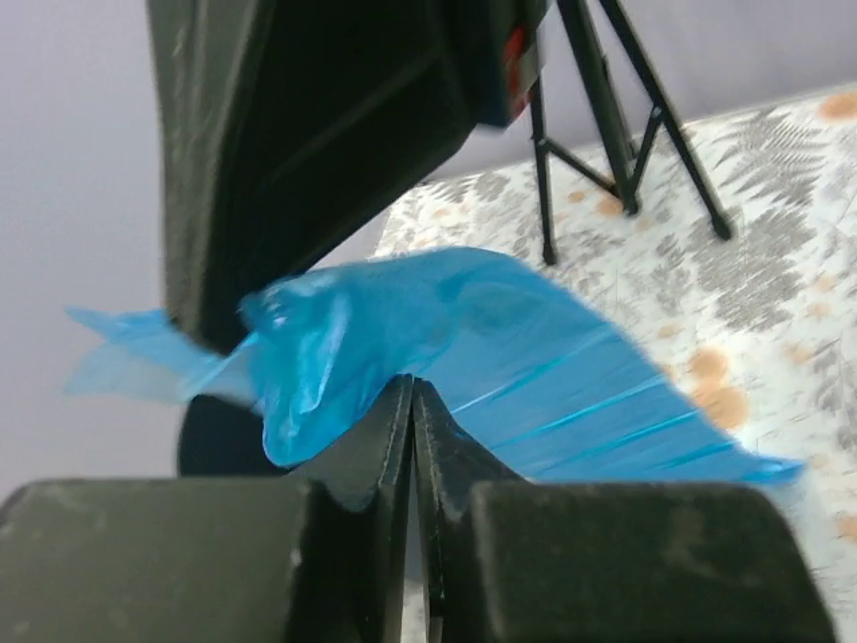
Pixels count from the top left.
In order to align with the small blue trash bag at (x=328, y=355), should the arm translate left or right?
Left
